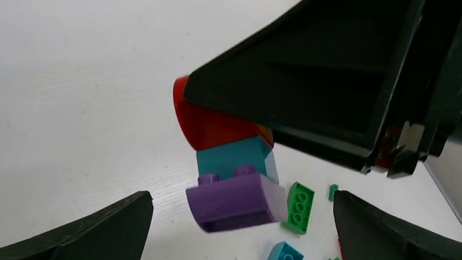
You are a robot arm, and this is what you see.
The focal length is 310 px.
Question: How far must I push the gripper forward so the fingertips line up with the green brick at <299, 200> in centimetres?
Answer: Roughly 13.6 cm.

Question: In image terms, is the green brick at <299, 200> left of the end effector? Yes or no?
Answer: No.

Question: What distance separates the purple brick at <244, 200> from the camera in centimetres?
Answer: Roughly 11.8 cm.

